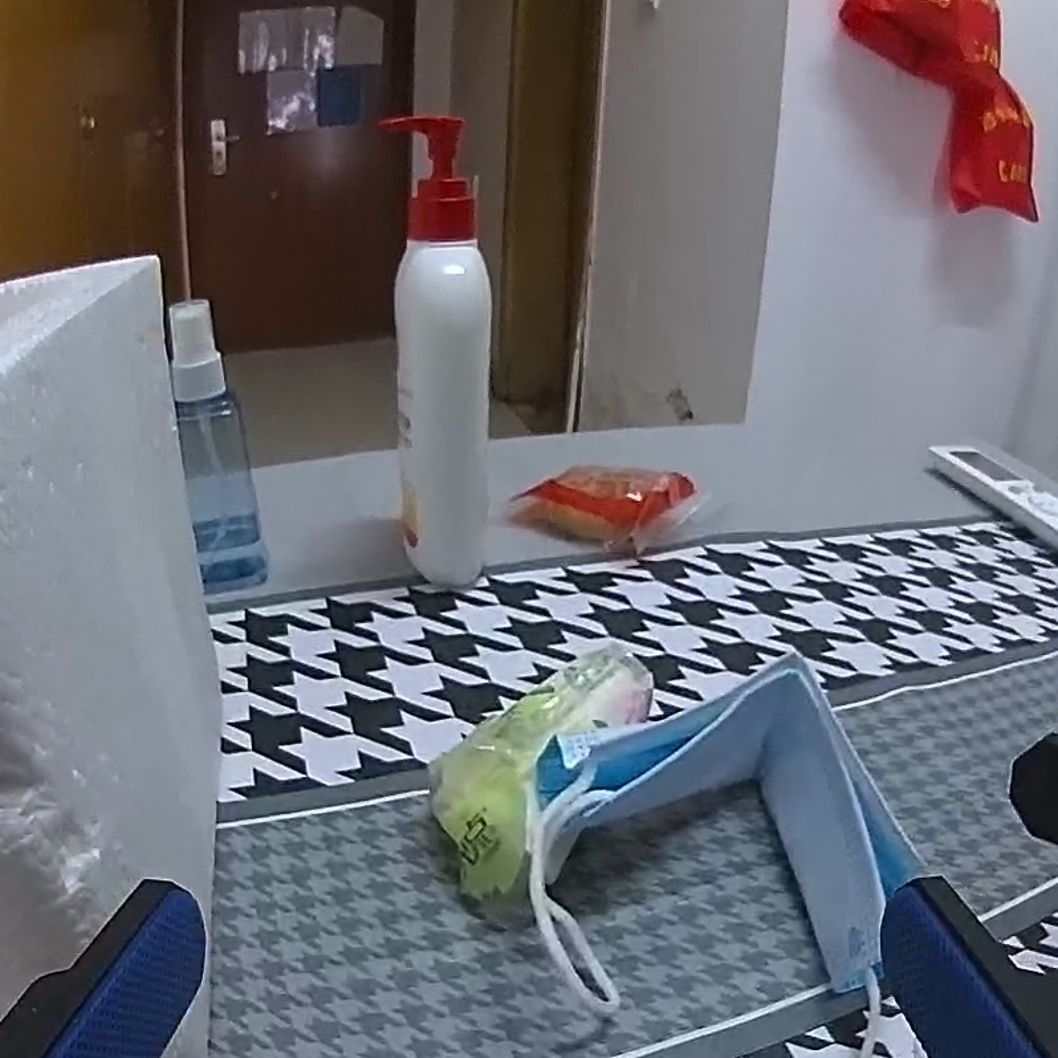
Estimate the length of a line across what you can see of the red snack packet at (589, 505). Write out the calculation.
True size ≈ 8.6 cm
Endpoints: (514, 498), (685, 514)
Size in the image = sqrt((685 - 514)^2 + (514 - 498)^2) = 172 px
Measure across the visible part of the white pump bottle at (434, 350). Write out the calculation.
True size ≈ 3.7 cm
Endpoints: (396, 352), (490, 349)
Size in the image = sqrt((490 - 396)^2 + (352 - 349)^2) = 94 px
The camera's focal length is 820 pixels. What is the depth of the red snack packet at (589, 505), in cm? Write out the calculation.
Distance from the camera = focal length * true size / size in the image = 820 * 8.6 / 172 = 41.0 cm
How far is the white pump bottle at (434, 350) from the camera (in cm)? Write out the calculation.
Distance from the camera = focal length * true size / size in the image = 820 * 3.7 / 94 = 32.3 cm
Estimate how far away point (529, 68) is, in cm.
218.0
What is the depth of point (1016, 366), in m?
1.526
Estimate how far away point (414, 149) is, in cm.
317.3
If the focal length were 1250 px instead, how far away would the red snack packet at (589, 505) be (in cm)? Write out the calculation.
Distance from the camera = focal length * true size / size in the image = 1250 * 8.6 / 172 = 62.5 cm
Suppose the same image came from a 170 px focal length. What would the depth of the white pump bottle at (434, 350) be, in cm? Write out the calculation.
Distance from the camera = focal length * true size / size in the image = 170 * 3.7 / 94 = 6.7 cm
